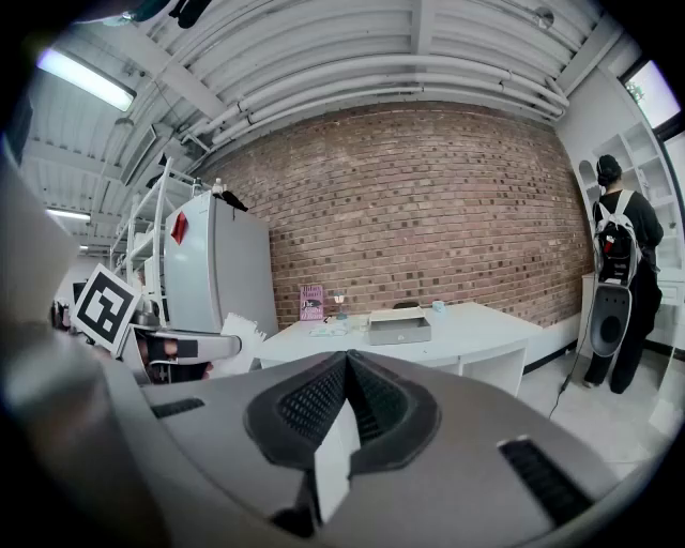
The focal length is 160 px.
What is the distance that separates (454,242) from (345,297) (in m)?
0.85

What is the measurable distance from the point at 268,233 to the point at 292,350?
0.91 metres

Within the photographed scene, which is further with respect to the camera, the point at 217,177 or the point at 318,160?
the point at 217,177

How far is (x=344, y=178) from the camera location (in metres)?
1.12

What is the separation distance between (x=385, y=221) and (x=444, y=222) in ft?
1.36

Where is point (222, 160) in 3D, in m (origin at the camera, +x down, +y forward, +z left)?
(-1.316, 1.397, 1.444)

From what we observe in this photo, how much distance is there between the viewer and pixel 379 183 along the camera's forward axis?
1072mm

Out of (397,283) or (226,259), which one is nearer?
(226,259)

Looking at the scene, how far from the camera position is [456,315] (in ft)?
2.48

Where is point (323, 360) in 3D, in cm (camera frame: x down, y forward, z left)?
(5.4, 9.2, 1.3)

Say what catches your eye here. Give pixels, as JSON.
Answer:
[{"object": "box", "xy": [399, 328]}, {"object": "backpack", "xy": [621, 257]}]

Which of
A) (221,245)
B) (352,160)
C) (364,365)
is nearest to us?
(364,365)

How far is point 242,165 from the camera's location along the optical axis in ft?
4.33

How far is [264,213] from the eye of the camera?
1246 millimetres

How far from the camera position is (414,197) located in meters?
1.03

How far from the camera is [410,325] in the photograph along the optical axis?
0.67 meters

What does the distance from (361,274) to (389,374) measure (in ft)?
3.37

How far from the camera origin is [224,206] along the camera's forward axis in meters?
0.74
